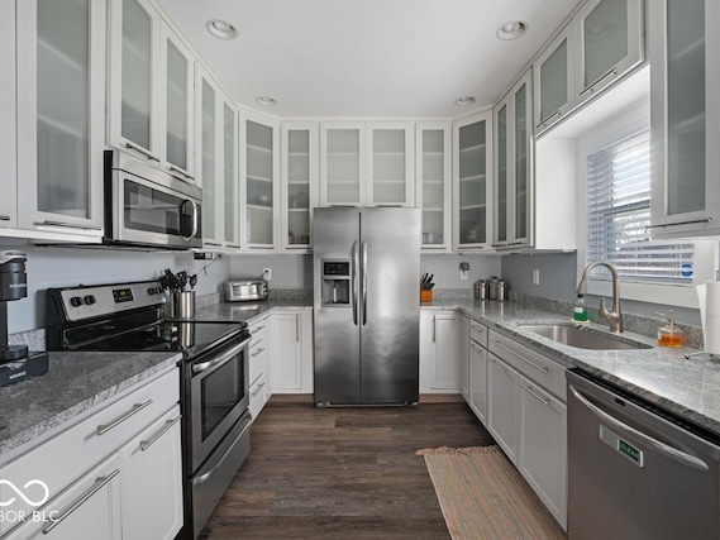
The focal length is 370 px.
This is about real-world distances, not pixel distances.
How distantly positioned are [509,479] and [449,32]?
8.65ft

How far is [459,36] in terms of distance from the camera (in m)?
2.18

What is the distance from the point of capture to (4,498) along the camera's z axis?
799 mm

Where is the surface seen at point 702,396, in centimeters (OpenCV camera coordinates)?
(95, 35, 101)

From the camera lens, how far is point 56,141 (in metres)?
1.31

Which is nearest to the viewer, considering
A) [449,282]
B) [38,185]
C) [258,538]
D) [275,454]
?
[38,185]

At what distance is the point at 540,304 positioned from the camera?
2946 millimetres

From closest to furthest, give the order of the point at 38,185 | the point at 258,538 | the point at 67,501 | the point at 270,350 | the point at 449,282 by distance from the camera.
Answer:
the point at 67,501
the point at 38,185
the point at 258,538
the point at 270,350
the point at 449,282

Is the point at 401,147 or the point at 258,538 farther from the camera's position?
the point at 401,147

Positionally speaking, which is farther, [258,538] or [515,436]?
[515,436]

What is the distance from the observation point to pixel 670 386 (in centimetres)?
110

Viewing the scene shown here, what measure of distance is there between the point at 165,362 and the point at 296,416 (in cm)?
189

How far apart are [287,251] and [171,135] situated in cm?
158

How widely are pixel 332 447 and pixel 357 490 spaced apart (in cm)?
51

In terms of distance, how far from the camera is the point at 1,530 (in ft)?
2.61

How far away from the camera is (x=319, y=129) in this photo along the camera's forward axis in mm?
3474

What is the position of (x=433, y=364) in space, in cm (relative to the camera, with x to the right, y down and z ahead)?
(65, 84, 328)

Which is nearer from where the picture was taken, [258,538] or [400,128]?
[258,538]

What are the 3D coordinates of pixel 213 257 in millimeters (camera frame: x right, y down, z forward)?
(-1118, -96, 2832)

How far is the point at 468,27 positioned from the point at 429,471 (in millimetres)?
2627

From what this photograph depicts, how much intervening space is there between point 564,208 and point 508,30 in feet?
3.84

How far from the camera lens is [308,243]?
352cm

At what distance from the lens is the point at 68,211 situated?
53.6 inches
